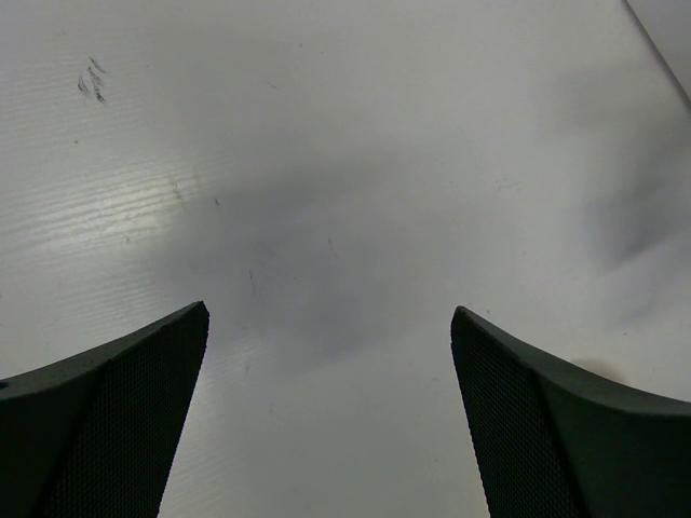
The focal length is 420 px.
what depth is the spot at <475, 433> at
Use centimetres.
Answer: Approximately 12.0 centimetres.
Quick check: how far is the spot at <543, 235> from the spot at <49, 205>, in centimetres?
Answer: I get 38.9 centimetres.
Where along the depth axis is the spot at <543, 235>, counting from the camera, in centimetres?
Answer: 38.9 centimetres from the camera.
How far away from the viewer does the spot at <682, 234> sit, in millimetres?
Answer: I'd say 450 millimetres.
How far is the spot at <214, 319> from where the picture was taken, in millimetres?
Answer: Roughly 298 millimetres.
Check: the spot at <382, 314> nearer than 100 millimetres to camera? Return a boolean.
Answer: false
